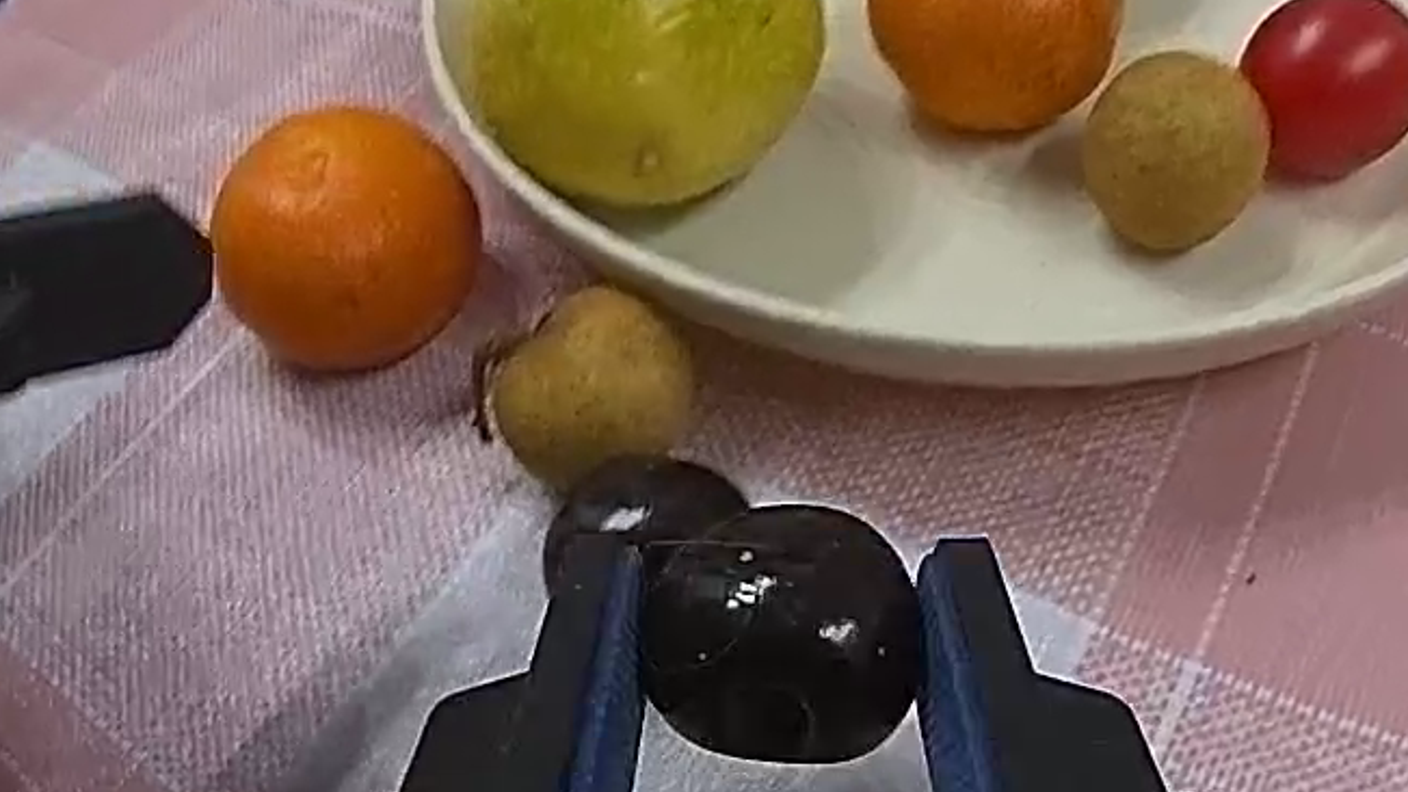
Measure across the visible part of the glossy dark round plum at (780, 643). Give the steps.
Actual span ≈ 2.4 cm
Edges: (780, 505), (780, 764)
Span in pixels = 764 - 505 = 259 px
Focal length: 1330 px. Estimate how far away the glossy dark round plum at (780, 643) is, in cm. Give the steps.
Depth = focal length * actual span / span in pixels = 1330 * 2.4 / 259 = 12.3 cm
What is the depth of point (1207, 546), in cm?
15.8
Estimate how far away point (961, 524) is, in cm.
16.5
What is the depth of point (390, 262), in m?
0.176
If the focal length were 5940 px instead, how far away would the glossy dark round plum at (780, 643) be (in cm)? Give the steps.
Depth = focal length * actual span / span in pixels = 5940 * 2.4 / 259 = 55.0 cm
